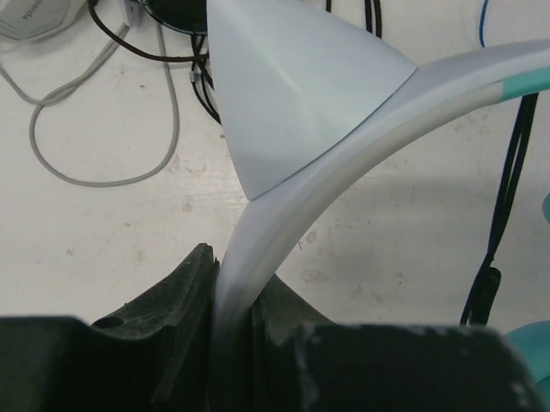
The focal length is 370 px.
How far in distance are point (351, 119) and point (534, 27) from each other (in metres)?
0.287

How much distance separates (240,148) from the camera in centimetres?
8.8

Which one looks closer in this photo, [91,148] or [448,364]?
[448,364]

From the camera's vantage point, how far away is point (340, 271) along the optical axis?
302 millimetres

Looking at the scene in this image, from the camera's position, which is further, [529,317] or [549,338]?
[529,317]

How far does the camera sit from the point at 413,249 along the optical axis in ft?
0.957

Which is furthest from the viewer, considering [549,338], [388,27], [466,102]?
[388,27]

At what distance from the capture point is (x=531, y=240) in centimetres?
27.7

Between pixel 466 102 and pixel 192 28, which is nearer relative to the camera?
pixel 466 102

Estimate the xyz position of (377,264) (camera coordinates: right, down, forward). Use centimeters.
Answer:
(7.9, 4.6, 29.7)

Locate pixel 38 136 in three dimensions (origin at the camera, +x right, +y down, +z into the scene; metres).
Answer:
(-0.243, -0.071, 0.361)

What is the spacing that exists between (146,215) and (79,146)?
0.102 metres

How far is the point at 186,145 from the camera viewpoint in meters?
0.330

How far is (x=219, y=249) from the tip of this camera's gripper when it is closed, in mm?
177

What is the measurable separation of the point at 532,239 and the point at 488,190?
0.148ft

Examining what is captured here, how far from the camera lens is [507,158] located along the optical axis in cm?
28.0

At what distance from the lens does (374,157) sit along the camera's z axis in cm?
7.8

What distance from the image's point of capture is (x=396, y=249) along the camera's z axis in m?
0.294

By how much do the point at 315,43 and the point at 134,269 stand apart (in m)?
0.309

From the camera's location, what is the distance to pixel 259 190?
8.9 centimetres

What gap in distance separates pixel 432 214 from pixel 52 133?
1.177ft

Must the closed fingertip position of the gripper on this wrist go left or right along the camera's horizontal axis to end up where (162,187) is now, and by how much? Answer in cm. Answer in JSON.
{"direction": "left", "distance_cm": 8.5}

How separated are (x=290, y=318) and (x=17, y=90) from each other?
1.373 ft

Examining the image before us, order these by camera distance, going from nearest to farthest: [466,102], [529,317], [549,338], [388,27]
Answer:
1. [466,102]
2. [549,338]
3. [529,317]
4. [388,27]

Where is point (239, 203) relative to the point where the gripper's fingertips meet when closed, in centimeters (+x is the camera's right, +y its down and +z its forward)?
(-1.3, -2.1, 17.1)

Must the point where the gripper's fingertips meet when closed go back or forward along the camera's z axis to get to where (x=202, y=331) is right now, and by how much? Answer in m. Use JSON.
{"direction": "back", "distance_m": 0.061}

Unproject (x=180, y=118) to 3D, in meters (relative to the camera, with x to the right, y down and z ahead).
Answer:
(-0.086, -0.080, 0.331)
